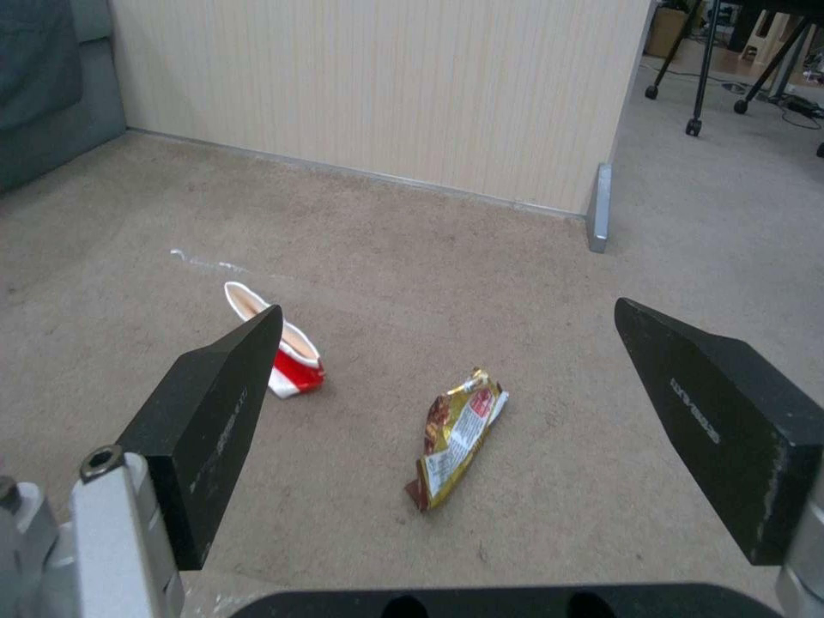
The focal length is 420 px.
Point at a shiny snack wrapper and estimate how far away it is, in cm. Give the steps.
Pixel: (455, 433)
Edges: (425, 424), (475, 454)
Span in the image = sqrt((475 - 425)**2 + (454 - 424)**2) = 58 px
Physical span ~ 6.9 cm
Distance = focal length * physical span / span in the image = 420 * 6.9 / 58 = 50.0 cm
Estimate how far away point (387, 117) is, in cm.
104.3
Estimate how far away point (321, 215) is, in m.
0.94
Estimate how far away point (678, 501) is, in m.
0.52
